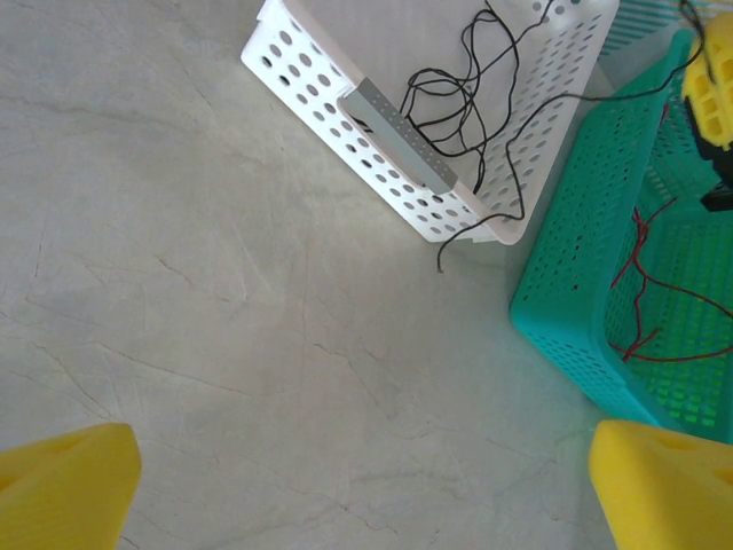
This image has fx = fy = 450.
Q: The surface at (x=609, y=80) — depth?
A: About 53.8 cm.
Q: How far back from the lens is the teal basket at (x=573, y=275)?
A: 35.1 cm, roughly.
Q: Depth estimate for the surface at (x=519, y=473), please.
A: It's roughly 40.3 cm from the lens.
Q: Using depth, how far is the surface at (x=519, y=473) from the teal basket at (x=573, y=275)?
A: Somewhere around 18.8 cm.
